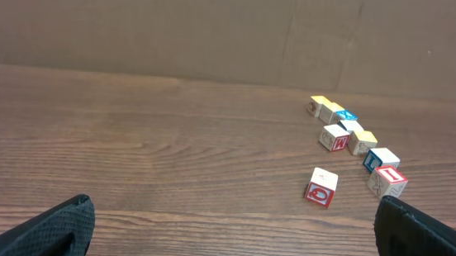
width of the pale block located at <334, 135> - 4 cm
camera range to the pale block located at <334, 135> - 41 cm
